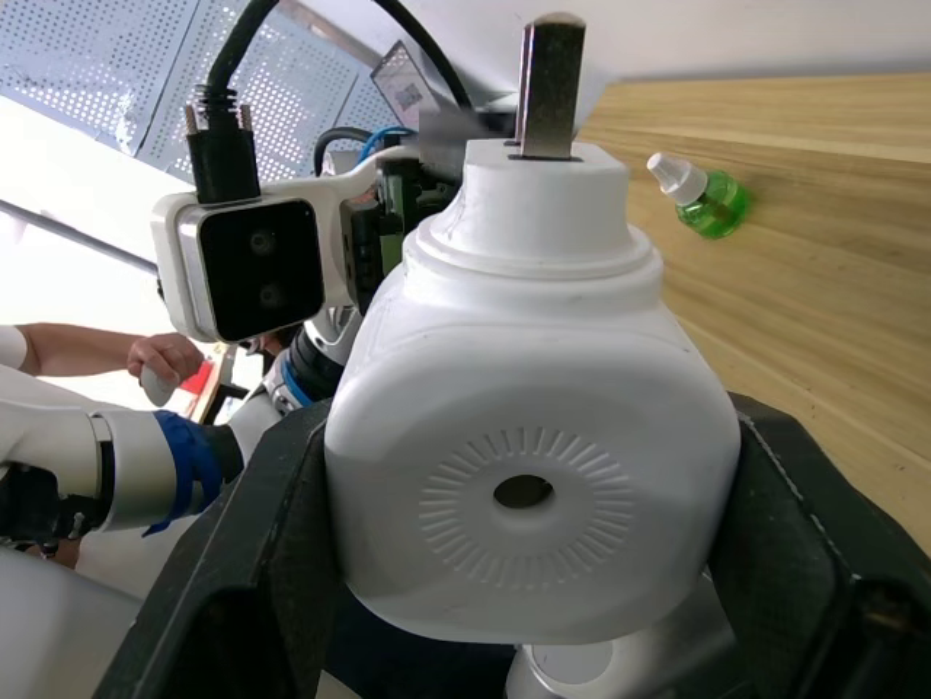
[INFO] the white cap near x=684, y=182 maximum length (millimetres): 44
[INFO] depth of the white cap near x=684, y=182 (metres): 0.400
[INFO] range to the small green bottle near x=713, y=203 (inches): 15.9
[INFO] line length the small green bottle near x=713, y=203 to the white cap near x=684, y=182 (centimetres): 2.7
